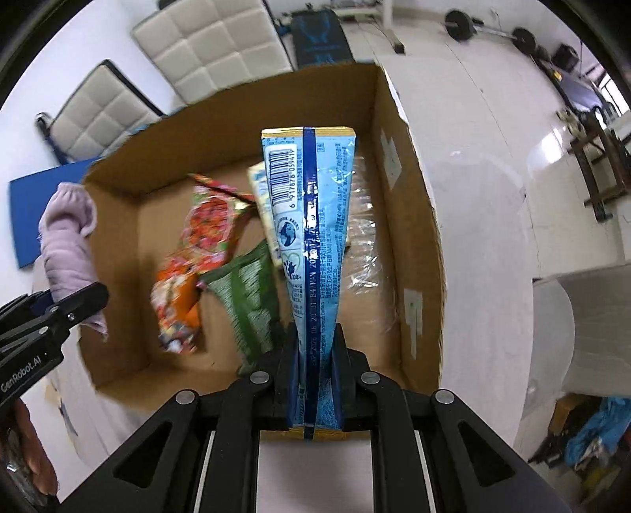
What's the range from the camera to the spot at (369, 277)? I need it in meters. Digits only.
0.213
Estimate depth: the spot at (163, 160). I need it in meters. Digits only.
0.198
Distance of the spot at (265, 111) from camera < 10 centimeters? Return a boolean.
false
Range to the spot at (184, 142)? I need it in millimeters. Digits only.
179
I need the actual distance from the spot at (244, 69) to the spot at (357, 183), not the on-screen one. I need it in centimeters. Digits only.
68.2
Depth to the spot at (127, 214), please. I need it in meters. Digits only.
0.242
